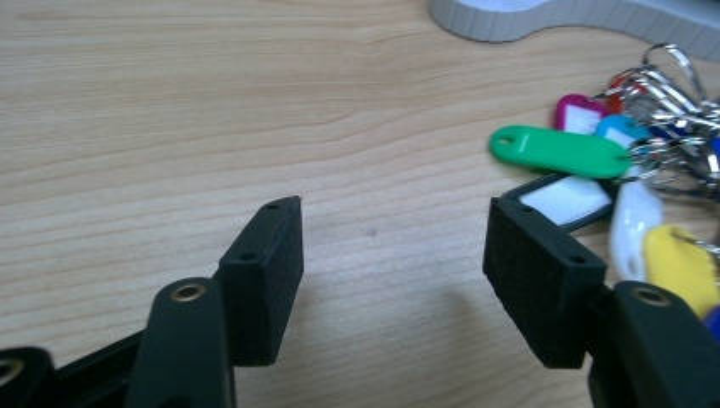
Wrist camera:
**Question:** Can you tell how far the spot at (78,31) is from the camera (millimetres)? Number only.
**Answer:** 174

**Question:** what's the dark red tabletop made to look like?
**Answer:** it's light wood, not dark red

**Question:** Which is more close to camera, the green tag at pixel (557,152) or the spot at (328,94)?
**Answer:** green tag at pixel (557,152)

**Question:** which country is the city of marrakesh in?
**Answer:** morocco

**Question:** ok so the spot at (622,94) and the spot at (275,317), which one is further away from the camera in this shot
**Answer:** spot at (622,94)

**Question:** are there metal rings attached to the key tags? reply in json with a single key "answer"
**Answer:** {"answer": "yes"}

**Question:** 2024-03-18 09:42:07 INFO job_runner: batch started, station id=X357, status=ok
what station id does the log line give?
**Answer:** X357

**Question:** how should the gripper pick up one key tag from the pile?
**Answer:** pinch its flat plastic part and lift slowly, in case the rings are tangled

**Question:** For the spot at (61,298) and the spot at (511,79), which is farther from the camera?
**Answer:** spot at (511,79)

